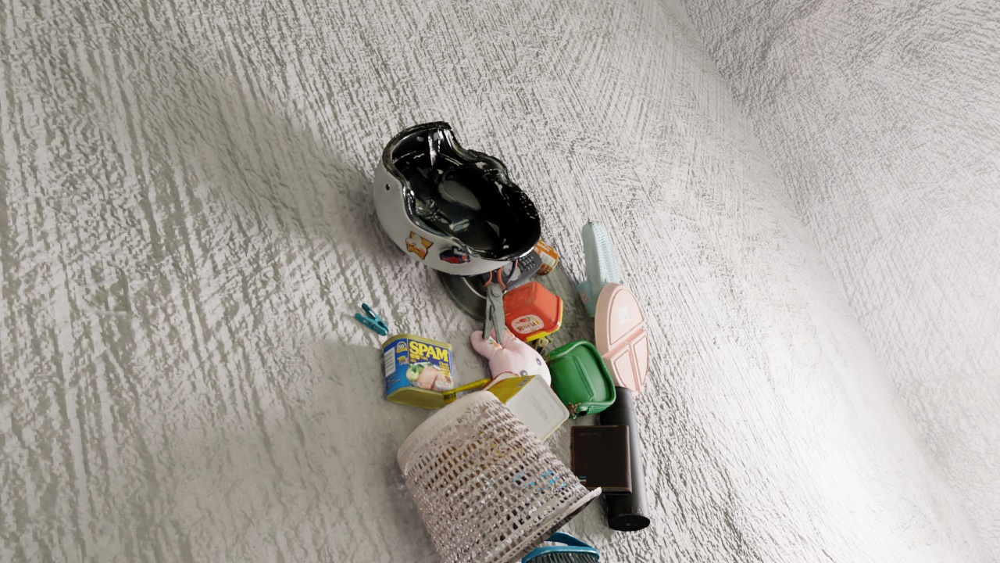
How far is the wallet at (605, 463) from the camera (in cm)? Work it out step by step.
Edges: (603, 425), (603, 493)
Actual size across the line of sight ≈ 11.1 cm
Apparent size = 493 - 425 = 68 px
Focal length ≈ 720 px
Distance from the camera = focal length · actual size / apparent size = 720 · 11.1 / 68 = 117.5 cm
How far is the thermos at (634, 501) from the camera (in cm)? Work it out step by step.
Edges: (616, 387), (634, 530)
Actual size across the line of sight ≈ 24.8 cm
Apparent size = √((634 - 616)² + (530 - 387)²) = 144 px
Distance from the camera = focal length · actual size / apparent size = 720 · 24.8 / 144 = 124.0 cm
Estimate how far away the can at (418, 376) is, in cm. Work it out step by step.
Edges: (418, 336), (418, 407)
Actual size across the line of sight ≈ 10.0 cm
Apparent size = 407 - 336 = 71 px
Distance from the camera = focal length · actual size / apparent size = 720 · 10.0 / 71 = 101.4 cm
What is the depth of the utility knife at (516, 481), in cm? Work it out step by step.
Edges: (477, 479), (566, 479)
Actual size across the line of sight ≈ 13.4 cm
Apparent size = 566 - 477 = 89 px
Distance from the camera = focal length · actual size / apparent size = 720 · 13.4 / 89 = 108.4 cm
